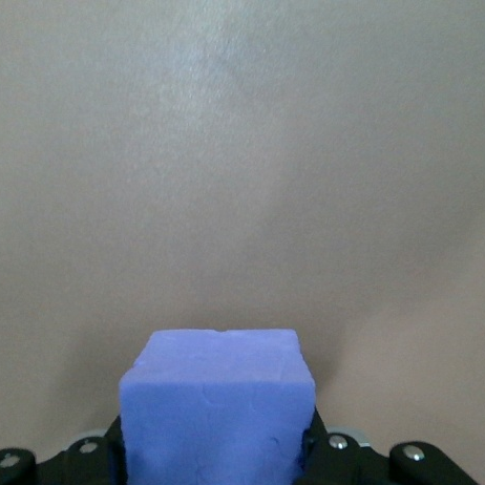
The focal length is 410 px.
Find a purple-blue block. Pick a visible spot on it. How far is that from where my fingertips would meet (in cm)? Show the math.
Where the fingertips would meet: pixel (222, 401), depth ≈ 16.4 cm
Purple-blue block: pixel (217, 404), depth ≈ 12.0 cm
Forward = object depth − fingertip depth = 12.0 − 16.4 = -4.4 cm
Right of the fingertips ≈ 0.2 cm
Down from the fingertips ≈ -1.5 cm
Total distance = √(forward² + right² + down²) = √((-4.4)² + 0.2² + (-1.5)²) = 4.7 cm
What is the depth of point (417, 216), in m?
0.208
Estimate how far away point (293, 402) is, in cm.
12.1
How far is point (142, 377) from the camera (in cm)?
12.1
